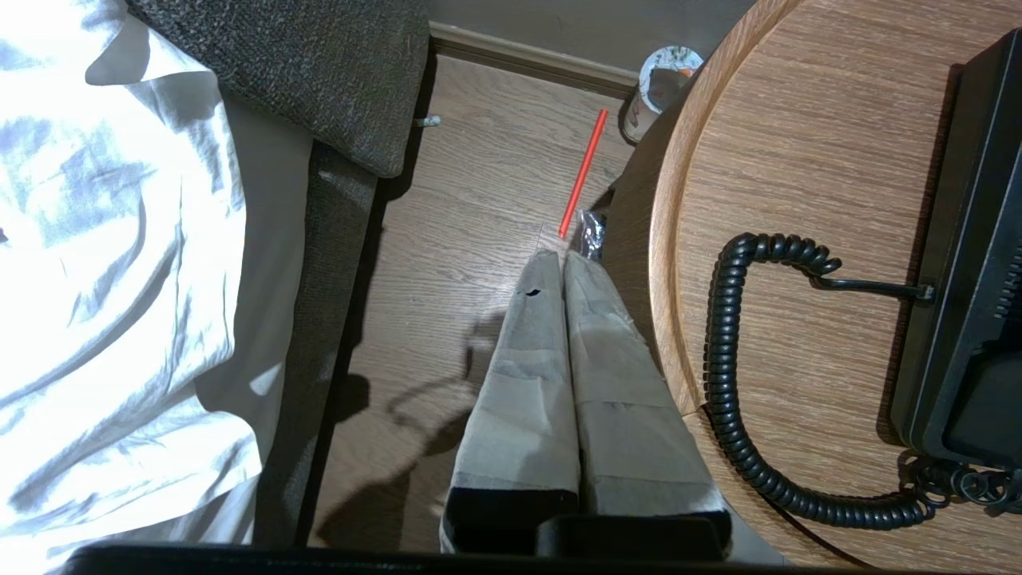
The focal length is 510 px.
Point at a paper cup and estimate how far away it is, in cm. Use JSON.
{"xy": [658, 87], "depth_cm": 71.5}
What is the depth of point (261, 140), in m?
0.428
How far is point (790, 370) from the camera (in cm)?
29.0
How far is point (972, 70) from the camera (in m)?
0.274
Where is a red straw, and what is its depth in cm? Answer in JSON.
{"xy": [584, 172], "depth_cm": 90.6}
